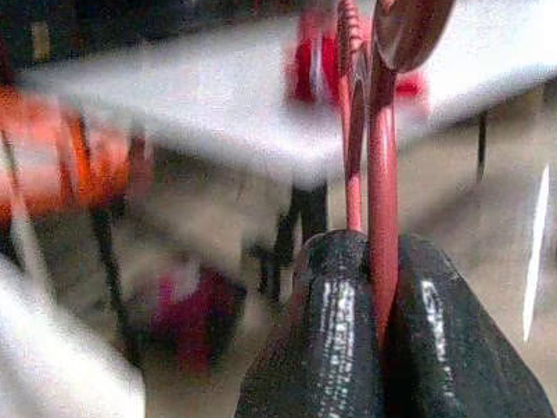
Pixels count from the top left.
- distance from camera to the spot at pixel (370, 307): 7.1 centimeters
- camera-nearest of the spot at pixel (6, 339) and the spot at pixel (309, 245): the spot at pixel (309, 245)
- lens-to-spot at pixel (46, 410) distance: 39.7 centimeters
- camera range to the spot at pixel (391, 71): 7.8 centimeters
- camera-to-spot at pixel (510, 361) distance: 6.3 centimeters
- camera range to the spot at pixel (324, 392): 5.9 centimeters
